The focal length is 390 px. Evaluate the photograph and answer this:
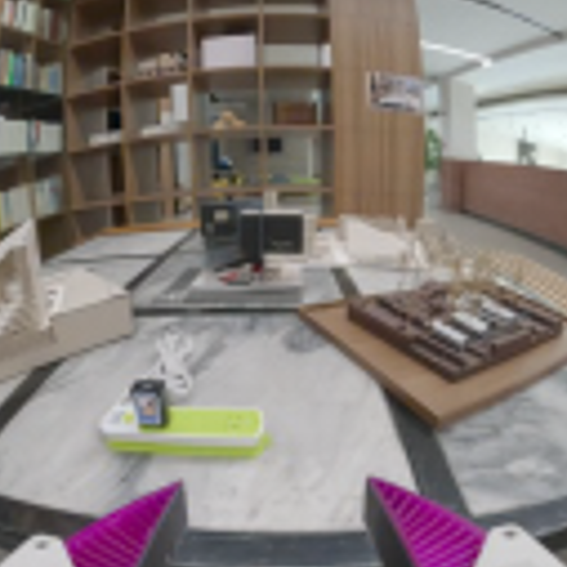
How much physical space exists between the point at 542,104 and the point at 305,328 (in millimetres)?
6908

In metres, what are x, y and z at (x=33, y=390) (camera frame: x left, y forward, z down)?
(0.408, 0.525, 0.163)

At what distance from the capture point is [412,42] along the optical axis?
8.574 ft

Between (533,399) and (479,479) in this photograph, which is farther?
(533,399)

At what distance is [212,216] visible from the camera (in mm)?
1087

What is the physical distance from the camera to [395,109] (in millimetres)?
2775

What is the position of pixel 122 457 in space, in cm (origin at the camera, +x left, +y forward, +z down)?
(19.0, 40.0, 20.1)

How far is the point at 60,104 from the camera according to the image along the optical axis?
2.720 meters

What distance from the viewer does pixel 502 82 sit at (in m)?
5.575

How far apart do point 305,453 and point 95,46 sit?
3615 millimetres

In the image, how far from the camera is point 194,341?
0.708 m

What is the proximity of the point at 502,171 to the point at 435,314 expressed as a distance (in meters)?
6.582

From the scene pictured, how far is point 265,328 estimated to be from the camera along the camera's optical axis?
763 millimetres

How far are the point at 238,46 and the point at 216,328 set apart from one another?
2.841 m

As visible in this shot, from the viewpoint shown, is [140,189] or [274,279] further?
[140,189]

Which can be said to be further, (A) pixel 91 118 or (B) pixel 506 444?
(A) pixel 91 118

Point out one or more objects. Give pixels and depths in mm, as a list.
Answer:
- dark model (457, 332): 628 mm
- dark bar (265, 551): 287 mm
- grey table (346, 439): 440 mm
- small dark charger (154, 399): 406 mm

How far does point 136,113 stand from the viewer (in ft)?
10.162
